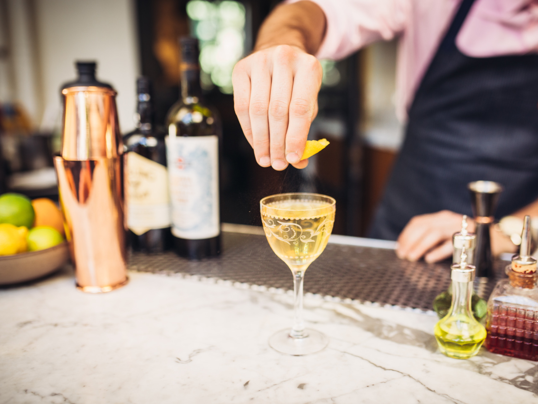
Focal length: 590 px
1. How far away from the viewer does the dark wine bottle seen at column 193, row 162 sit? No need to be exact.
74cm
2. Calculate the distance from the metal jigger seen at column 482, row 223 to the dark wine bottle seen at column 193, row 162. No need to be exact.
37cm
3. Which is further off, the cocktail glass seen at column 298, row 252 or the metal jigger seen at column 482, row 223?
the metal jigger
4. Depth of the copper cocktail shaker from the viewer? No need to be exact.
69cm
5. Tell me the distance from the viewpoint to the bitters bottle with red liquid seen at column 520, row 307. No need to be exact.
56cm
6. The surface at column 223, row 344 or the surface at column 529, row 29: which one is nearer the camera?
the surface at column 223, row 344
